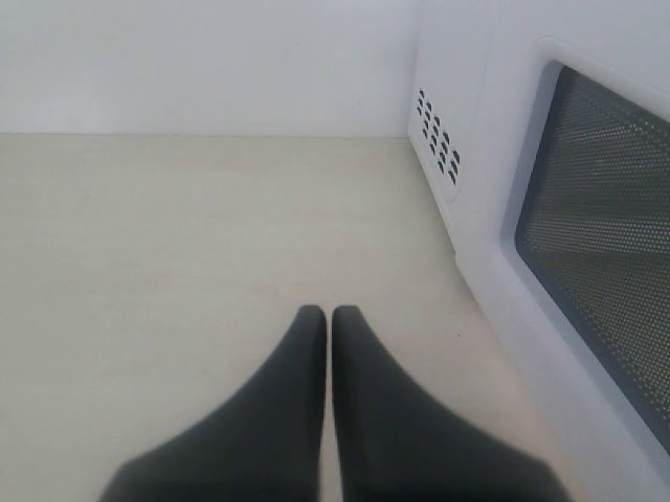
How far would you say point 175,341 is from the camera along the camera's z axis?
14.37 inches

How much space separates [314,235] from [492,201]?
17.3 cm

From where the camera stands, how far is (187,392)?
1.079 feet

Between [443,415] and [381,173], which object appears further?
[381,173]

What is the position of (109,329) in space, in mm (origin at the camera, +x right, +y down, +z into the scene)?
(-161, 73, 373)

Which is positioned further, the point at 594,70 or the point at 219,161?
the point at 219,161

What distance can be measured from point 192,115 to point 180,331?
34.2 cm

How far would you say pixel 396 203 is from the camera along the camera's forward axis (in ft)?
1.744

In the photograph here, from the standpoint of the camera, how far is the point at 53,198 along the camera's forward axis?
0.521 metres

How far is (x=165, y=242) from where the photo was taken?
0.465 metres

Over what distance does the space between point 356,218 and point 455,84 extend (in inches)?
6.05

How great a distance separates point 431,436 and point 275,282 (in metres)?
0.365

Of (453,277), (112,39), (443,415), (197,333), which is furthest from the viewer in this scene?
(112,39)

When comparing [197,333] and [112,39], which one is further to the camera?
[112,39]

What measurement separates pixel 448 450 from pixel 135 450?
287 millimetres

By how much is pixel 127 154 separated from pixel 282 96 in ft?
0.639

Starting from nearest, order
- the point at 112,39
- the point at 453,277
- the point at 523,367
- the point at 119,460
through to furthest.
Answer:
the point at 119,460 < the point at 523,367 < the point at 453,277 < the point at 112,39

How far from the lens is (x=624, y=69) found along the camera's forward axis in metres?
0.221

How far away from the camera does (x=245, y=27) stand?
57.7 cm

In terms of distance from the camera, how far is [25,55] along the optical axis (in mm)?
584

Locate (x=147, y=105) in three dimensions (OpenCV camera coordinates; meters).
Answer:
(-0.224, -0.148, 0.625)

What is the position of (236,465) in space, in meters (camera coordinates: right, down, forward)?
(-0.010, 0.025, 0.054)

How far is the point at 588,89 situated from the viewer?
25.9 centimetres
